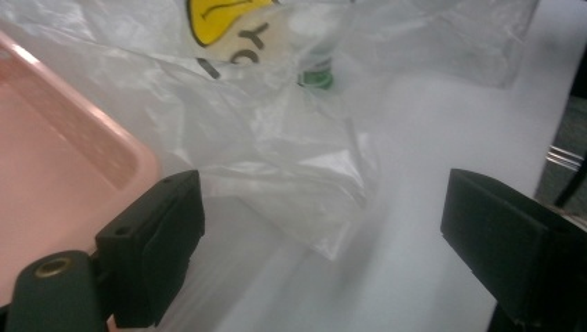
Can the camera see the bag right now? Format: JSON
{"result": true}

